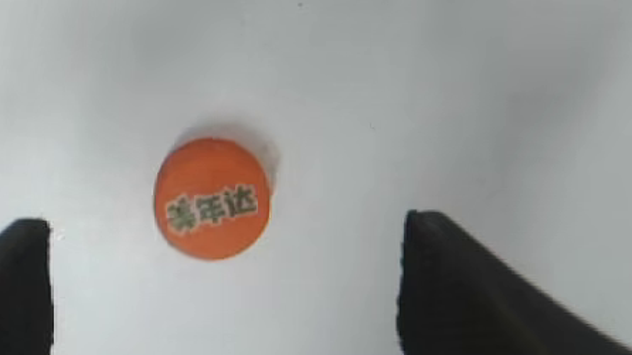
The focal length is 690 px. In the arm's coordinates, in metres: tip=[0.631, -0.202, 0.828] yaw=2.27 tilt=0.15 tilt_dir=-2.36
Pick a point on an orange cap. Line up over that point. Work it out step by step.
Orange cap: pixel (211, 198)
Going straight down, the gripper lands at: (230, 190)
Error right in the picture ~ -0.004 m
Error up in the picture ~ -0.002 m
Picture right, in the arm's axes = (cos(yaw), sin(yaw)) = (cos(2.27), sin(2.27)) = (-0.644, 0.765)
Picture up, in the arm's axes = (-sin(yaw), cos(yaw)) = (-0.765, -0.644)
Move = error right * picture right + error up * picture up = -0.004 * (-0.644, 0.765) + (-0.002) * (-0.765, -0.644) = (0.004, -0.002) m
Target = tip + move = (0.631, -0.202) + (0.004, -0.002) = (0.635, -0.204) m
Length of the move = sqrt(0.004**2 + (-0.002)**2) = 0.004 m
Lined up before moving (within 0.02 m)? 0.004 < 0.02, so yes
